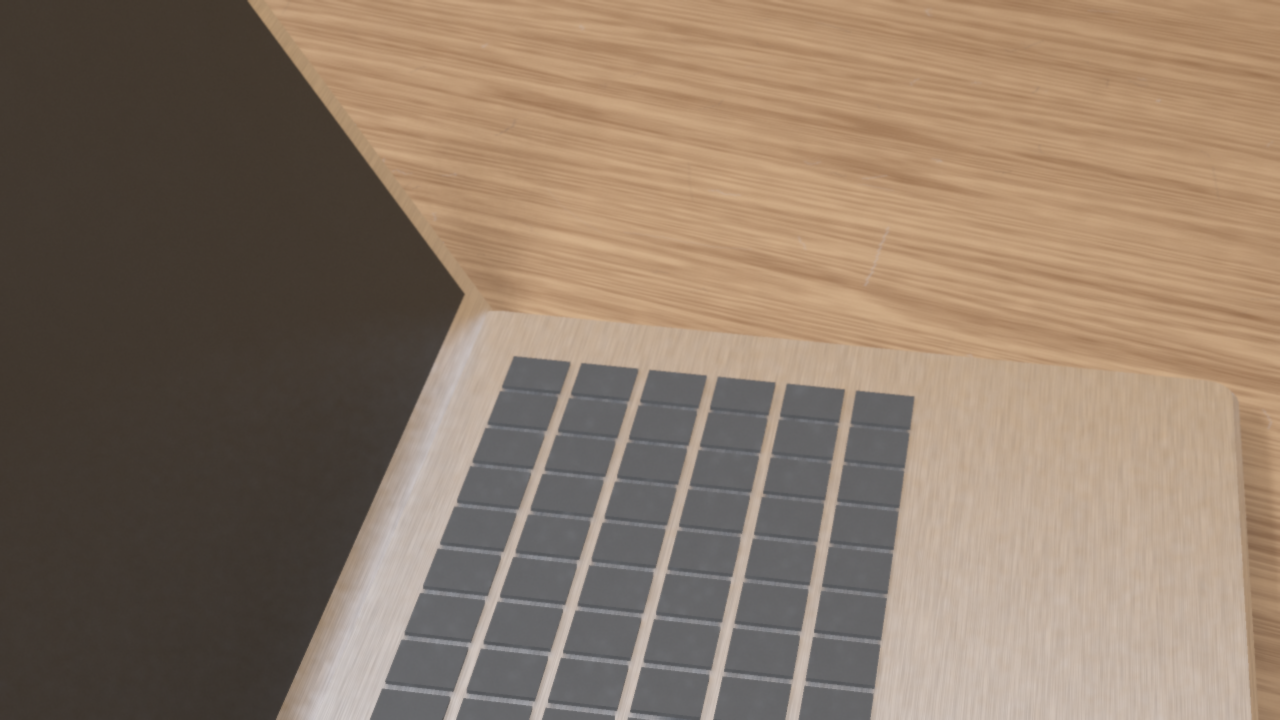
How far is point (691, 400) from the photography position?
72.3cm

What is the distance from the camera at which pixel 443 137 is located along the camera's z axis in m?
0.888

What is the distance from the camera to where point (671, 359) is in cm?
74.3

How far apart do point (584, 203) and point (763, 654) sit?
257 millimetres

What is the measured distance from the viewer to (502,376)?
734 mm

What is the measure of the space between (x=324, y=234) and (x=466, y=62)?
250 mm

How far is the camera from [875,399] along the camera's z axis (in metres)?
0.725

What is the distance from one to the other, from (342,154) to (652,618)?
0.170 meters

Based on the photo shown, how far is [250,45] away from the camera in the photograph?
27.98 inches

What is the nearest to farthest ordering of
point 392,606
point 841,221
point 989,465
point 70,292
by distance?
1. point 70,292
2. point 392,606
3. point 989,465
4. point 841,221

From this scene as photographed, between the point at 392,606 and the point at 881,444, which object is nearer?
the point at 392,606

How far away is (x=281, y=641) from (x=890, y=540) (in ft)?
0.518

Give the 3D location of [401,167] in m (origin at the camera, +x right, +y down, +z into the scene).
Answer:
(-0.077, -0.062, 0.868)

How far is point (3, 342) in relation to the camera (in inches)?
22.19

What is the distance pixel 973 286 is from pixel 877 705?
0.739ft

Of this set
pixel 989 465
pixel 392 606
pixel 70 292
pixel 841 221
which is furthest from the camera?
pixel 841 221

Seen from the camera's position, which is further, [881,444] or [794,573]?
[881,444]

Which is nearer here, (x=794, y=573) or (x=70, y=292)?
(x=70, y=292)

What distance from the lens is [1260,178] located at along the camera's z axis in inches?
34.43

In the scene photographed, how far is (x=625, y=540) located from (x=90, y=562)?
15.5cm

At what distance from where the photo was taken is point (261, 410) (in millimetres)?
638

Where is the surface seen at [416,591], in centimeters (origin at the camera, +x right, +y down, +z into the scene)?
(-5.4, 5.6, 64.6)

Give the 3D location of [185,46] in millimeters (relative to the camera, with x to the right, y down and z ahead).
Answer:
(-116, -80, 681)
